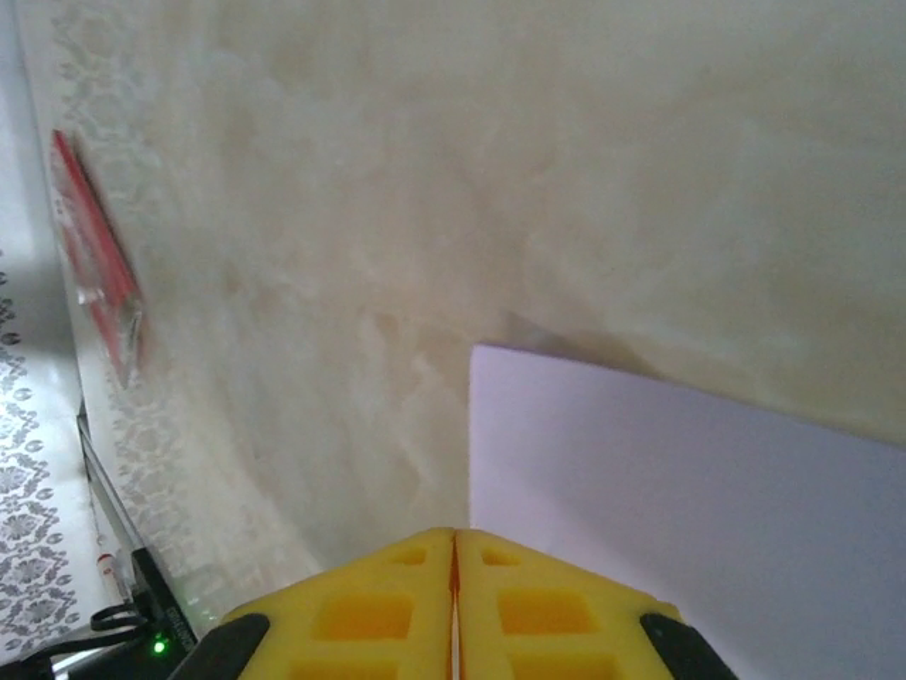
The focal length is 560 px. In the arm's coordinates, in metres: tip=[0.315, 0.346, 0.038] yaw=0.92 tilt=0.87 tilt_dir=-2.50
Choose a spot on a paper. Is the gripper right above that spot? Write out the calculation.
Paper: pixel (759, 520)
Spot straight below the gripper: (549, 506)
Offset right in the image ≈ 0.037 m
Offset up in the image ≈ 0.013 m (measured parallel to the ground, though from here the point appears below the landing spot)
Image right, in the arm's axes = (cos(yaw), sin(yaw)) = (cos(0.92), sin(0.92)) = (0.606, 0.796)
Image up, in the arm's axes = (-sin(yaw), cos(yaw)) = (-0.796, 0.606)
Move = offset right * image right + offset up * image up = 0.037 * (0.606, 0.796) + 0.013 * (-0.796, 0.606) = (0.012, 0.037) m
New position = tip + move = (0.315, 0.346) + (0.012, 0.037) = (0.327, 0.383) m
Distance to move = sqrt(0.012^2 + 0.037^2) = 0.039 m
Lined up (within 0.02 m)? 0.039 >= 0.02, so no
